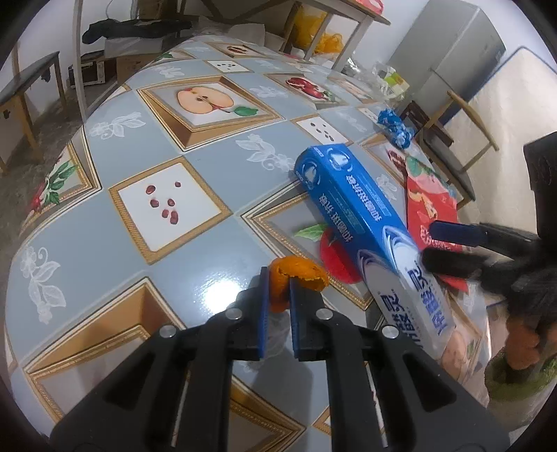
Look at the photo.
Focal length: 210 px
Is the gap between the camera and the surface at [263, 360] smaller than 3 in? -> no
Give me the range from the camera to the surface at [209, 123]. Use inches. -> I'd say 7.3 in.
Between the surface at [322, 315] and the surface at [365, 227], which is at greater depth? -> The surface at [365, 227] is farther.
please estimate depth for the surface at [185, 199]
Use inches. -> The surface at [185, 199] sits about 5.4 in away.
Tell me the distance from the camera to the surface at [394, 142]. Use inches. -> Depth: 13.1 in.
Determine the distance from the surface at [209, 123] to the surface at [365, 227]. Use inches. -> My estimate is 6.7 in.
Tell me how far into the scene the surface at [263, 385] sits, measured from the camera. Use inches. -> Roughly 3.7 in.
